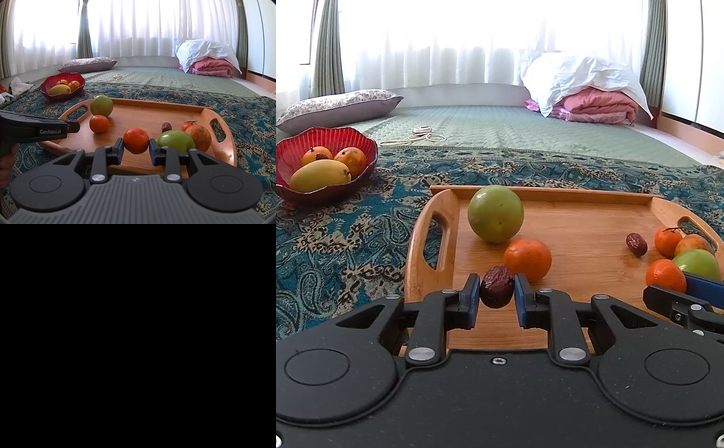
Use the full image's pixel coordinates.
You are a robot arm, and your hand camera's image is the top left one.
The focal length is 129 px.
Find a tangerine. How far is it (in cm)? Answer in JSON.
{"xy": [135, 140], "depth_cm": 13.1}
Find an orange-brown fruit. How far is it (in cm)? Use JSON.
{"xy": [199, 135], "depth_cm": 18.1}
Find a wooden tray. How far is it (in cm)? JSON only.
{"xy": [155, 112], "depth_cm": 34.9}
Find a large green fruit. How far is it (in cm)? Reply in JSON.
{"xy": [101, 105], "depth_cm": 29.1}
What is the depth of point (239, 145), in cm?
20.2
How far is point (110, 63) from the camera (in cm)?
132.9
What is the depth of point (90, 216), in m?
0.032
